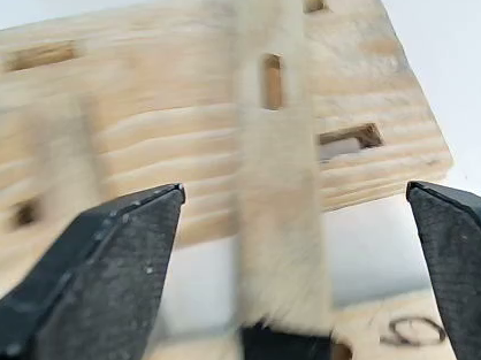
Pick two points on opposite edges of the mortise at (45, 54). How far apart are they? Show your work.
True size ≈ 3.5 cm
Endpoints: (7, 62), (75, 49)
Size in pixels = √((75 - 7)² + (62 - 49)²) = 69 px
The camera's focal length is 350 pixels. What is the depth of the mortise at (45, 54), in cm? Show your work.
Depth = focal length · true size / size in pixels = 350 · 3.5 / 69 = 17.8 cm
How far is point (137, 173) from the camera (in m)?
0.162
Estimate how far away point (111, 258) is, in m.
0.065
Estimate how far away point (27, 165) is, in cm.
16.0
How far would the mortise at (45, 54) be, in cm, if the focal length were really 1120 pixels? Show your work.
Depth = focal length · true size / size in pixels = 1120 · 3.5 / 69 = 56.8 cm
